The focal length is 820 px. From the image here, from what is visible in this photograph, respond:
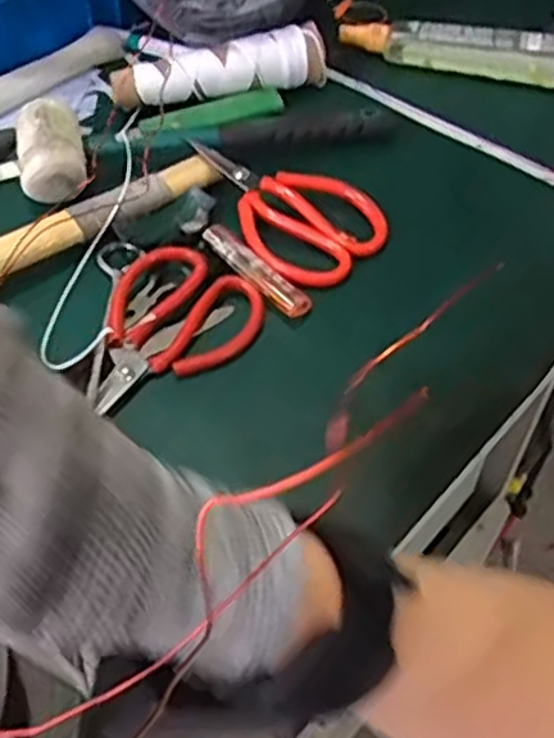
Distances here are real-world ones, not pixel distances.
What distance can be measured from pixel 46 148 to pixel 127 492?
1.424ft

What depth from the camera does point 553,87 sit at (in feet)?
2.25

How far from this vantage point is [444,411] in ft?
1.62

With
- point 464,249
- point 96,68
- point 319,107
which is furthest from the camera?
point 96,68

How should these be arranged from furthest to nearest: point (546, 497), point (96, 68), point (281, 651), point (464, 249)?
point (546, 497) → point (96, 68) → point (464, 249) → point (281, 651)

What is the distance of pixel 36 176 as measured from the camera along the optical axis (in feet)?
1.81

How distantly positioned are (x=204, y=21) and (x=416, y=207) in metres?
0.23

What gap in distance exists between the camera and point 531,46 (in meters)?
0.67

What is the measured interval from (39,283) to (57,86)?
19.8cm

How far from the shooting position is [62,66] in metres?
0.67

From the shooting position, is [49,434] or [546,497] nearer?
[49,434]

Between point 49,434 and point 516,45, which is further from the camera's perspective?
point 516,45

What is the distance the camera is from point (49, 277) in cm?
60.6

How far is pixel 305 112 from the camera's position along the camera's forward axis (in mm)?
620

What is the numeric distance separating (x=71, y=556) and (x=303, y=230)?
0.41m

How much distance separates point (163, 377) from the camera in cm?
48.7

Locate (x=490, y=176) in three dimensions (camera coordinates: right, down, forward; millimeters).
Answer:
(156, -141, 602)

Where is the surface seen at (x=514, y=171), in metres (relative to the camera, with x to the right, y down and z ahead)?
(0.176, -0.146, 0.609)

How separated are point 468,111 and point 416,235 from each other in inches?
7.54

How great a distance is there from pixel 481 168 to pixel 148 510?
0.49 metres

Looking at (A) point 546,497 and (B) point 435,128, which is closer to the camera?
(B) point 435,128

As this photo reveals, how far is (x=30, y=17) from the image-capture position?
66.4cm

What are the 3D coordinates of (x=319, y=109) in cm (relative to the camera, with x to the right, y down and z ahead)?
(3.3, -20.0, 62.1)
